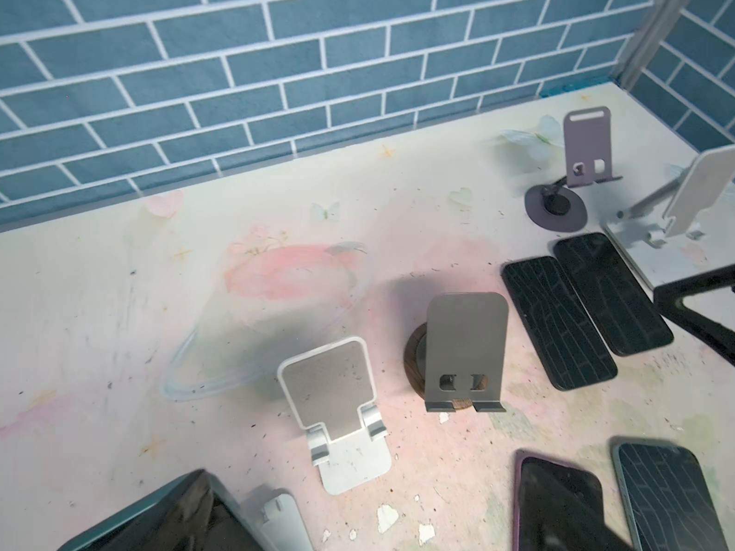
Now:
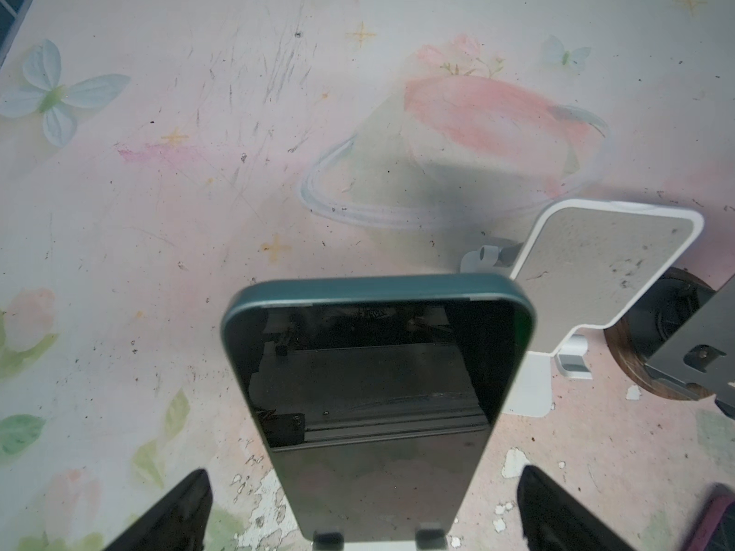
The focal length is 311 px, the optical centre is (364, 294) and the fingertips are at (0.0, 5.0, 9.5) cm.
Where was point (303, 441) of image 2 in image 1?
out of view
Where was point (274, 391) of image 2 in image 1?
out of view
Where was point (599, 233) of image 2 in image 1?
[315, 367]
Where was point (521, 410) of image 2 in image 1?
[373, 473]
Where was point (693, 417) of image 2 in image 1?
[485, 412]
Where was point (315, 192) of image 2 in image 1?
[176, 385]
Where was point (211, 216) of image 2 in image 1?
[91, 447]
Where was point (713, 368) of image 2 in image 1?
[457, 385]
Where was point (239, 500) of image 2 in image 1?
out of view
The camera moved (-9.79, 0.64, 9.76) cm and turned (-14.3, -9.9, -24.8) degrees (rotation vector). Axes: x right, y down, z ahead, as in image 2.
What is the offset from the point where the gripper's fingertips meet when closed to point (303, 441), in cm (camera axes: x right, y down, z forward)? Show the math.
In image 1: out of view, so can't triangulate
Estimated depth ≈ 9.1 cm
Right of the camera ≈ -1.8 cm
Down from the camera ≈ 4.0 cm
Offset = (right, down, depth) − fingertips = (-1.8, 4.0, 9.1) − (0.0, 5.0, 9.5) = (-1.8, -1.0, -0.4) cm
Between the fingers? maybe
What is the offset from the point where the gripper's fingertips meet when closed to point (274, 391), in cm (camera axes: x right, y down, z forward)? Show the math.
In image 1: out of view, so can't triangulate
Estimated depth ≈ 7.7 cm
Right of the camera ≈ -2.2 cm
Down from the camera ≈ 2.2 cm
Offset = (right, down, depth) − fingertips = (-2.2, 2.2, 7.7) − (0.0, 5.0, 9.5) = (-2.2, -2.8, -1.8) cm
Between the fingers? no
